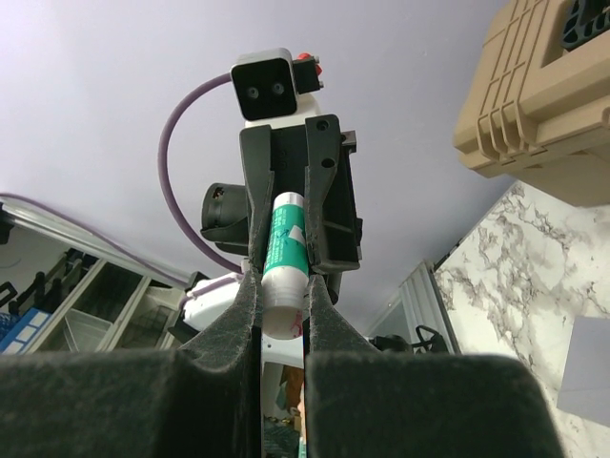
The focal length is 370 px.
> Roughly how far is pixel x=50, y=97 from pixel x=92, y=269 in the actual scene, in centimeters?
229.9 centimeters
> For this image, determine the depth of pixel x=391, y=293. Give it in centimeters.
88.0 centimeters
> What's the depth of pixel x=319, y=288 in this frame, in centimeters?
12.3 centimeters
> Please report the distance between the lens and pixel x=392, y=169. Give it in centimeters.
70.8 centimeters
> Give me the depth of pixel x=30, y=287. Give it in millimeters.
2532 millimeters
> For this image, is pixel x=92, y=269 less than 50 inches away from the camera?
No
